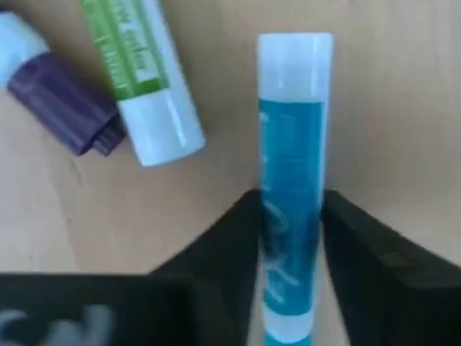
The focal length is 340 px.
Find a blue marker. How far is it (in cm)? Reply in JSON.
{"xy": [294, 53], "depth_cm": 7.9}
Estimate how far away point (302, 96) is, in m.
0.08
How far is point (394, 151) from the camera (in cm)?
9.1
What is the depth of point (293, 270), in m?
0.10
